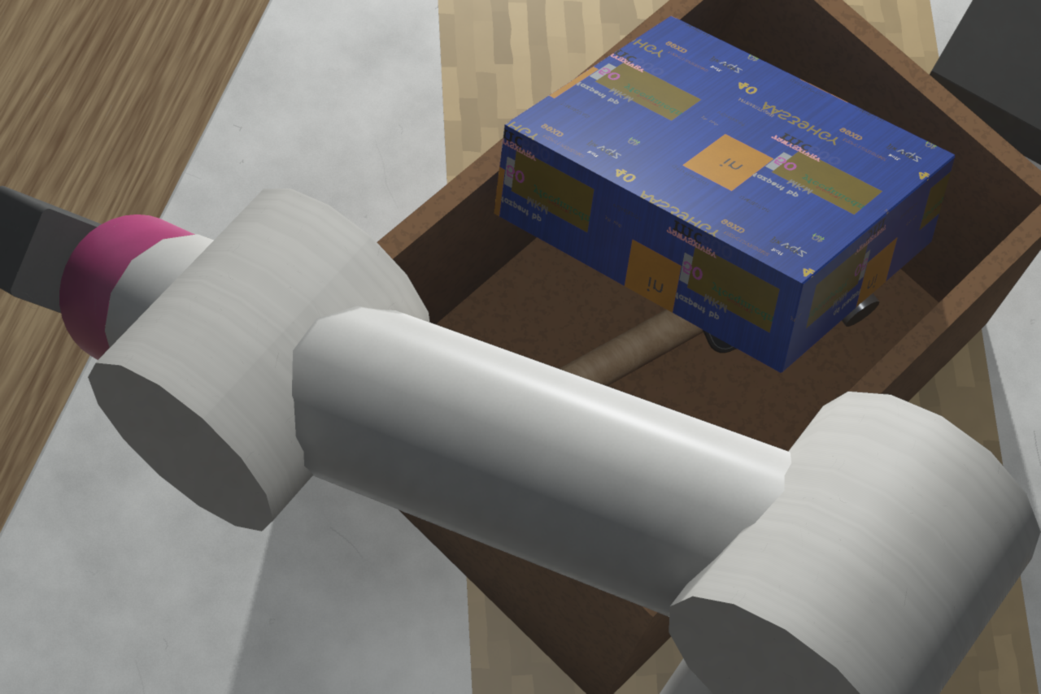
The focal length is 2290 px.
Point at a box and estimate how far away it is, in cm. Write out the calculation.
Location: (722, 188)
Edge pixels: (556, 91), (890, 276)
Apparent span = sqrt((890 - 556)^2 + (276 - 91)^2) = 382 px
Actual span ≈ 21.8 cm
Depth = focal length * actual span / apparent span = 2290 * 21.8 / 382 = 130.7 cm
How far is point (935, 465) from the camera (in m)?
0.781
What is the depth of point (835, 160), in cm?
128.7
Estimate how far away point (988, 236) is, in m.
1.432
